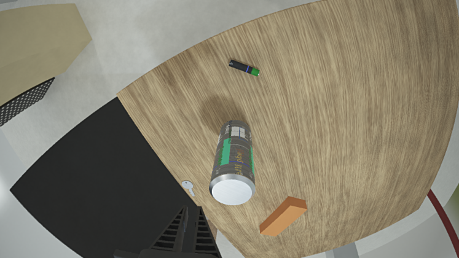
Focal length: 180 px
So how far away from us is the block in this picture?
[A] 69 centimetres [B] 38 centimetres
B
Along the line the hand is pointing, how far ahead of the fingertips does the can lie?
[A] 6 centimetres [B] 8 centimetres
A
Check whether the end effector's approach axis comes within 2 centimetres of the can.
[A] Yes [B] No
B
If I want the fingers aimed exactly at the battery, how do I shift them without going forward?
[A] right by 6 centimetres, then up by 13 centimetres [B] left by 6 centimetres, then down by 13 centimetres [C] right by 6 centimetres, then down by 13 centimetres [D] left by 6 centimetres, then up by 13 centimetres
A
